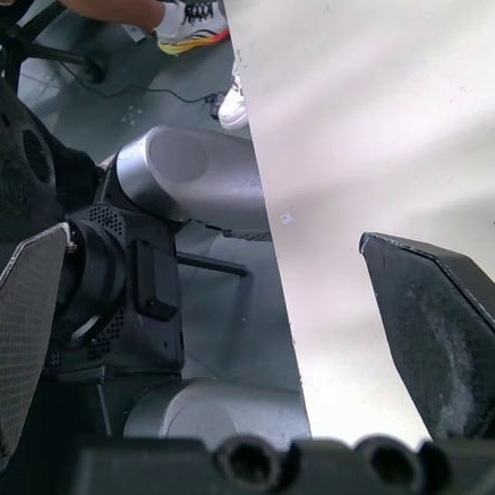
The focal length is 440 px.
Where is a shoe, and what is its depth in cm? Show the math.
Position in the image: (203, 27)
Endpoints: (183, 4), (196, 46)
Size in pixels = √((196 − 183)² + (46 − 4)²) = 44 px
Actual size ≈ 11.4 cm
Depth = focal length × actual size / size in pixels = 440 × 11.4 / 44 = 114.0 cm
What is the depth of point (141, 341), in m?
0.33
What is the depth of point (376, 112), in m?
0.17
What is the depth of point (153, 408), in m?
0.31
